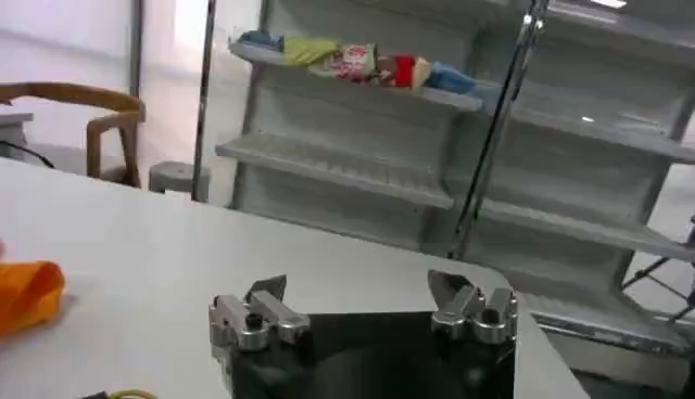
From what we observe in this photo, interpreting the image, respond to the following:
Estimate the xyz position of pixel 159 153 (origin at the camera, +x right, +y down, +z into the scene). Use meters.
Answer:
(-1.057, -0.291, 1.962)

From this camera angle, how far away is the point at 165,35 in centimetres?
178.7

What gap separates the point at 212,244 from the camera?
519 millimetres

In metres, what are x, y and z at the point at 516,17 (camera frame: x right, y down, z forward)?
(0.510, -0.584, 1.103)

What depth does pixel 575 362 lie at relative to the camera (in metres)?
1.30

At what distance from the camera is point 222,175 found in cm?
145.7

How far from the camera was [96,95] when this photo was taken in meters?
1.72

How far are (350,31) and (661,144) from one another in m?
1.23

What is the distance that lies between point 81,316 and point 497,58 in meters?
1.27

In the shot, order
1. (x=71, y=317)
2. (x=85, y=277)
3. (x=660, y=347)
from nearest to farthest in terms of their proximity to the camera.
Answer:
(x=71, y=317), (x=85, y=277), (x=660, y=347)

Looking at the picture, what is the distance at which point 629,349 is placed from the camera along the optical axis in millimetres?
1300

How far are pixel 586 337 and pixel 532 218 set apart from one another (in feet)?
1.54

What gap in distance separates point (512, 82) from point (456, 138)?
466 millimetres

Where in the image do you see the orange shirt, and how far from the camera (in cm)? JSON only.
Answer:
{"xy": [27, 294], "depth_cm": 32.7}

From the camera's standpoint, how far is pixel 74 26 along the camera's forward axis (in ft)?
5.98

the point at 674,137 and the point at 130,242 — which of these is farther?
the point at 674,137

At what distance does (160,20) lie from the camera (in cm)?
176.7

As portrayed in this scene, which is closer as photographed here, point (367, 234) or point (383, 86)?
point (383, 86)
